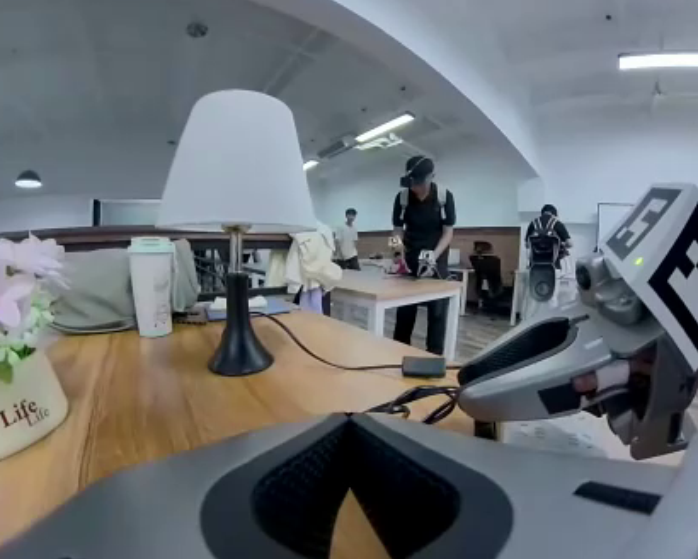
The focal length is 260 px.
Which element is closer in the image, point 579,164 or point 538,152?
point 579,164

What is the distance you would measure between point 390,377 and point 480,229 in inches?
160.06

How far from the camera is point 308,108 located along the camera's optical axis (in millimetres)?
3724

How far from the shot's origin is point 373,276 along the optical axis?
1756 mm

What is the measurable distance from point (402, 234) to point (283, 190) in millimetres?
1649

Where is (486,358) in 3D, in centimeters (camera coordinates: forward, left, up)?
(17.7, -10.5, -6.0)

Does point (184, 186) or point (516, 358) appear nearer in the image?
point (516, 358)

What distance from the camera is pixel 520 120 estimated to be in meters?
2.422

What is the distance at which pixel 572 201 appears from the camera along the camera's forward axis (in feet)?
8.895

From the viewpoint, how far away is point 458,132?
3784 millimetres

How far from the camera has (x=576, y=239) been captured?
2.752m

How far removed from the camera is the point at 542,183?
9.760ft

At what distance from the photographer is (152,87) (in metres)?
2.474

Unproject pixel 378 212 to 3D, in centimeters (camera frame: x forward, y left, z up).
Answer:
(526.8, -62.0, 141.4)

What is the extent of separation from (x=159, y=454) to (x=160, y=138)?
5552mm

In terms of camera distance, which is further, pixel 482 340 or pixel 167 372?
pixel 482 340

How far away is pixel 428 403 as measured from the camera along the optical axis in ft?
0.862

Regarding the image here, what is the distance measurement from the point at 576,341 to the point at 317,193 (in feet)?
21.626

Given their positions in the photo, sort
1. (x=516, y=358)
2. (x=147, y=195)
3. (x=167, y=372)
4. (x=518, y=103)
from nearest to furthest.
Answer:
1. (x=516, y=358)
2. (x=167, y=372)
3. (x=518, y=103)
4. (x=147, y=195)

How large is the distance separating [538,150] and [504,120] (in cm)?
137.8

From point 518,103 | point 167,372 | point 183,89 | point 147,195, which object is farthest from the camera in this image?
point 147,195

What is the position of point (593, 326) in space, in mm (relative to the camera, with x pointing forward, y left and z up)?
(120, -150, -28)

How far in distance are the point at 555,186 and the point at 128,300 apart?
14.090 ft
